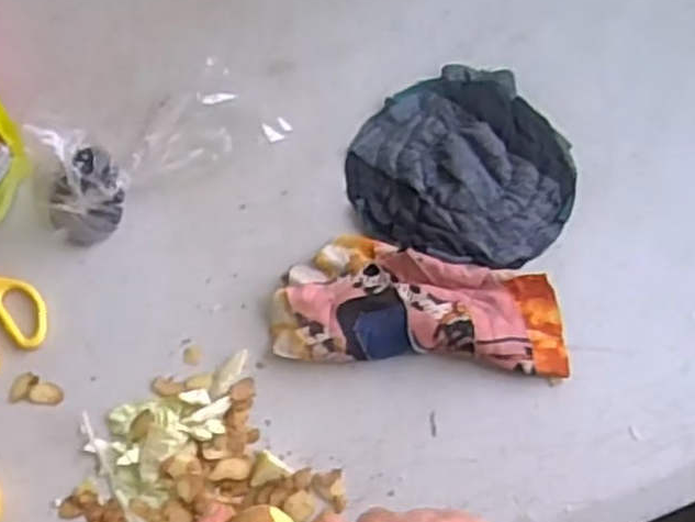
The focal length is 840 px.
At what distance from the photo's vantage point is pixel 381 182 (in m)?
0.57

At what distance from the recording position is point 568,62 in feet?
1.95

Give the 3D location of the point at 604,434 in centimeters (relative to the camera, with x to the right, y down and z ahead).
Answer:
(15.9, 10.7, 50.8)

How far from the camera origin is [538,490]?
501mm

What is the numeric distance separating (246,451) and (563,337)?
21.2 cm

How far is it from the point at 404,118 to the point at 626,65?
0.522 ft

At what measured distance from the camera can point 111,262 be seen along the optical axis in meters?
0.56

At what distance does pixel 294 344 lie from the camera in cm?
52.2

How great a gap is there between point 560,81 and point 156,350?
1.082ft

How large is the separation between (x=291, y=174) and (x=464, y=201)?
0.394ft

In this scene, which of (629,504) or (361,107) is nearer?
(629,504)

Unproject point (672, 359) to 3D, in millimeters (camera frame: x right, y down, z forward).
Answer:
(205, 62, 521)

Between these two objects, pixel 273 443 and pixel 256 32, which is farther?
pixel 256 32

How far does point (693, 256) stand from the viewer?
1.776ft

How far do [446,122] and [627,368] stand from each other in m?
0.20

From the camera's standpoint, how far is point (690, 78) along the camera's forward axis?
1.886ft

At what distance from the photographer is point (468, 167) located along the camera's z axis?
1.831 ft

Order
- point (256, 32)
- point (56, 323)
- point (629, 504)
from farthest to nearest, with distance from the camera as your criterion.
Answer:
point (256, 32) > point (56, 323) > point (629, 504)

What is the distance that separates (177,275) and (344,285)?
0.11 metres

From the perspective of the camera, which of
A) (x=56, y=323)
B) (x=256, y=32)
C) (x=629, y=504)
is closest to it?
(x=629, y=504)

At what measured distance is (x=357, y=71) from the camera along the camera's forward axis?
0.60 meters

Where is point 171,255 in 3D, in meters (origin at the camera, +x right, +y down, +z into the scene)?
(-0.117, -0.003, 0.562)
